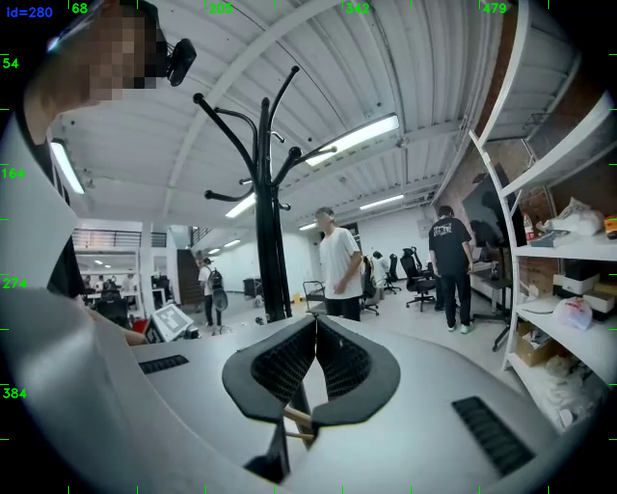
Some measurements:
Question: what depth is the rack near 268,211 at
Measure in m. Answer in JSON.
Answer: {"answer_m": 0.30}

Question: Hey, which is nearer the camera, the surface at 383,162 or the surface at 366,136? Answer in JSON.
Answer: {"answer": "surface at 366,136"}

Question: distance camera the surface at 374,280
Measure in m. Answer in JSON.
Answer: {"answer_m": 2.65}

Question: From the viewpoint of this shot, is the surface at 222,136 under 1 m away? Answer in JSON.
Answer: {"answer": false}

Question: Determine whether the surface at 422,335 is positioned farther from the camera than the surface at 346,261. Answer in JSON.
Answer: {"answer": true}

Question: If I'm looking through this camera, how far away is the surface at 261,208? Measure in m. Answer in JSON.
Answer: {"answer_m": 0.29}

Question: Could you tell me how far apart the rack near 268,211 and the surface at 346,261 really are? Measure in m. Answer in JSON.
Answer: {"answer_m": 1.10}

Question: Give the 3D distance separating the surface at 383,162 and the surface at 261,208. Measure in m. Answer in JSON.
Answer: {"answer_m": 3.07}

